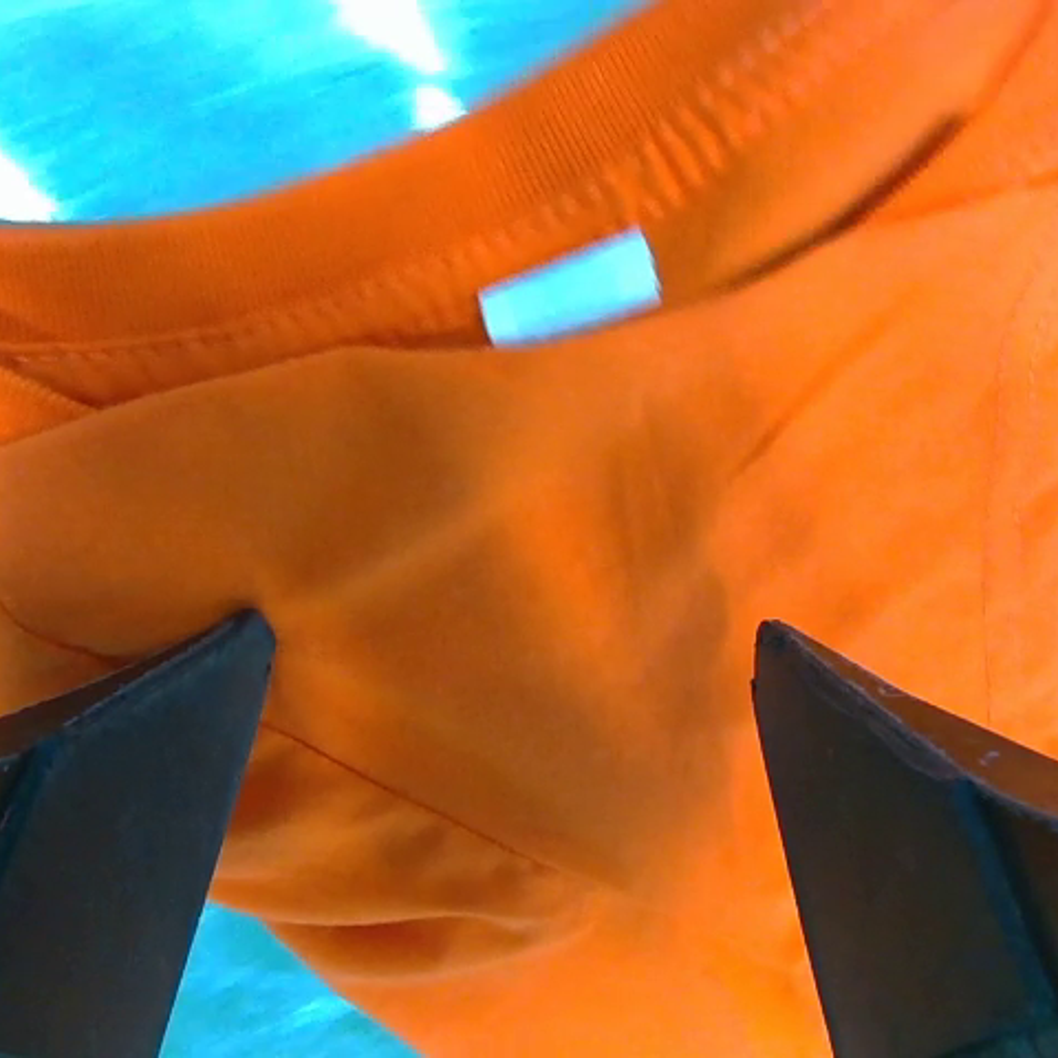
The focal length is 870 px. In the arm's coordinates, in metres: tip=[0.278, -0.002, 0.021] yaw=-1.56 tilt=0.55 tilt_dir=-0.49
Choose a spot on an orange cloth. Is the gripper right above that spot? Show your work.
Orange cloth: pixel (920, 419)
Spot straight below the gripper: (501, 635)
Gap right in the image ≈ 0.083 m
Gap up in the image ≈ 0.031 m
Image right, in the arm's axes = (cos(yaw), sin(yaw)) = (cos(-1.56), sin(-1.56)) = (0.011, -1.000)
Image up, in the arm's axes = (-sin(yaw), cos(yaw)) = (1.000, 0.011)
Move = gap right * image right + gap up * image up = 0.083 * (0.011, -1.000) + 0.031 * (1.000, 0.011) = (0.032, -0.083) m
Goal = tip + move = (0.278, -0.002) + (0.032, -0.083) = (0.310, -0.085) m
Length of the move = sqrt(0.032^2 + (-0.083)^2) = 0.089 m
Lined up (within 0.02 m)? 0.089 >= 0.02, so no
